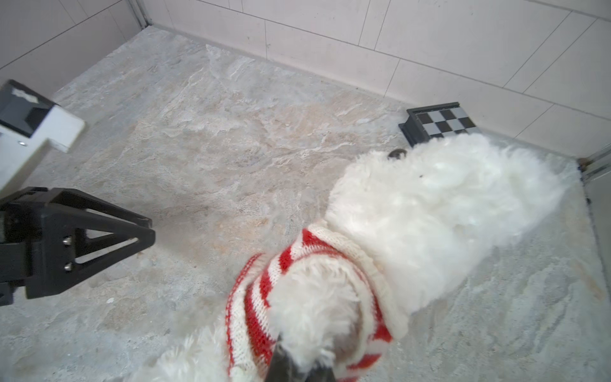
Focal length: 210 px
**Question:** How much distance separates the camera from point (237, 179) in centimetres? Number only.
**Answer:** 40.2

**Question:** please estimate depth for point (127, 24)
[centimetres] Number only.
**Answer:** 62.4

**Question:** Find the depth of point (245, 113). [centimetres] Number only.
**Answer:** 47.8

